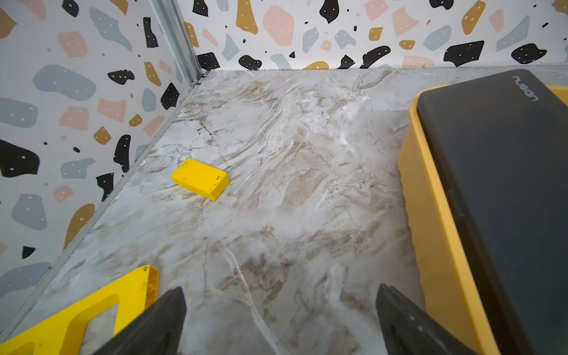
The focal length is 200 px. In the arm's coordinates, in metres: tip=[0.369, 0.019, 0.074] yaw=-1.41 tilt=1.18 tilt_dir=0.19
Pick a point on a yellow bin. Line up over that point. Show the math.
Yellow bin: at (454, 306)
Where the gripper would land: (288, 322)
Offset right in the image: about 0.088 m
Offset up in the image: about -0.002 m
Image right, in the arm's axes = (cos(yaw), sin(yaw)) = (cos(-1.41), sin(-1.41)) = (0.160, -0.987)
Image up, in the arm's axes = (-sin(yaw), cos(yaw)) = (0.987, 0.160)
Move = offset right * image right + offset up * image up = 0.088 * (0.160, -0.987) + (-0.002) * (0.987, 0.160) = (0.012, -0.087) m
Target = tip + move = (0.369, 0.019) + (0.012, -0.087) = (0.381, -0.068) m
Length of the move = sqrt(0.012^2 + (-0.087)^2) = 0.088 m
Lined up to begin with (within 0.02 m)? 0.088 >= 0.02, so no
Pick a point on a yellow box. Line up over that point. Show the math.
Yellow box: at (206, 180)
Where the gripper would land: (288, 322)
Offset right in the image: about -0.086 m
Offset up in the image: about 0.123 m
Image right, in the arm's axes = (cos(yaw), sin(yaw)) = (cos(-1.41), sin(-1.41)) = (0.160, -0.987)
Image up, in the arm's axes = (-sin(yaw), cos(yaw)) = (0.987, 0.160)
Move = offset right * image right + offset up * image up = -0.086 * (0.160, -0.987) + 0.123 * (0.987, 0.160) = (0.108, 0.105) m
Target = tip + move = (0.369, 0.019) + (0.108, 0.105) = (0.477, 0.124) m
Length of the move = sqrt(0.108^2 + 0.105^2) = 0.151 m
Lined up to begin with (within 0.02 m)? 0.151 >= 0.02, so no
